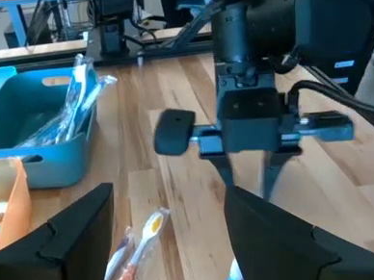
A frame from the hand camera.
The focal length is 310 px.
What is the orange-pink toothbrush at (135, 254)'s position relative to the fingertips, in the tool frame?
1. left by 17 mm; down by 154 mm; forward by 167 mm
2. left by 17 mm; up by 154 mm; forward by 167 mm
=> 1
